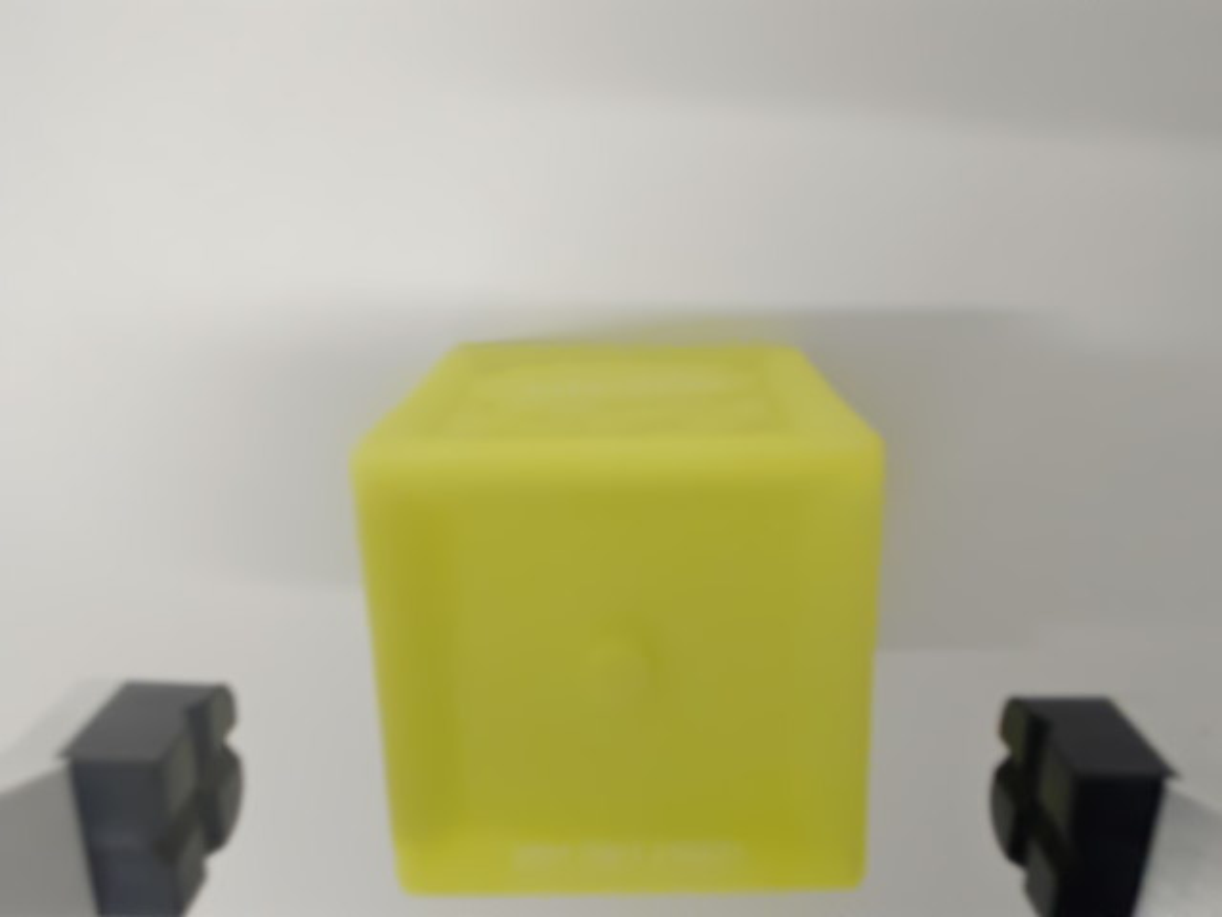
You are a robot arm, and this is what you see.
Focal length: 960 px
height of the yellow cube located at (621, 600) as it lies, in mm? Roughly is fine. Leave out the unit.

55

